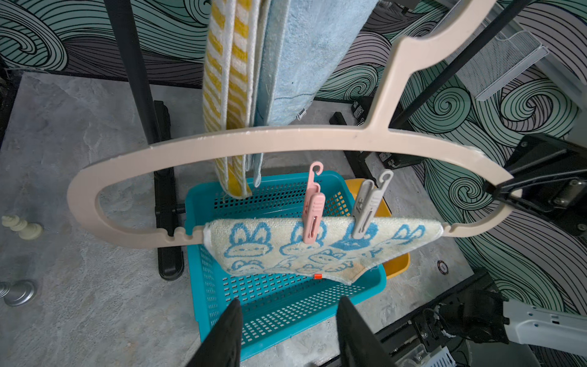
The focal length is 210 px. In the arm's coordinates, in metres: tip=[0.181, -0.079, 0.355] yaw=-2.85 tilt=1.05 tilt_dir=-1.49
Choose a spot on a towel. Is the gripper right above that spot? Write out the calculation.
Towel: at (261, 250)
Going straight down, the gripper lands at: (226, 315)
Offset right in the image ≈ 0.007 m
Offset up in the image ≈ 0.051 m
Image right, in the arm's axes = (cos(yaw), sin(yaw)) = (cos(-2.85), sin(-2.85)) = (-0.958, -0.287)
Image up, in the arm's axes = (-sin(yaw), cos(yaw)) = (0.287, -0.958)
Move = offset right * image right + offset up * image up = 0.007 * (-0.958, -0.287) + 0.051 * (0.287, -0.958) = (0.008, -0.051) m
Target = tip + move = (0.181, -0.079) + (0.008, -0.051) = (0.189, -0.130) m
Distance to move = sqrt(0.008^2 + (-0.051)^2) = 0.052 m
Lined up (within 0.02 m)? 0.052 >= 0.02, so no
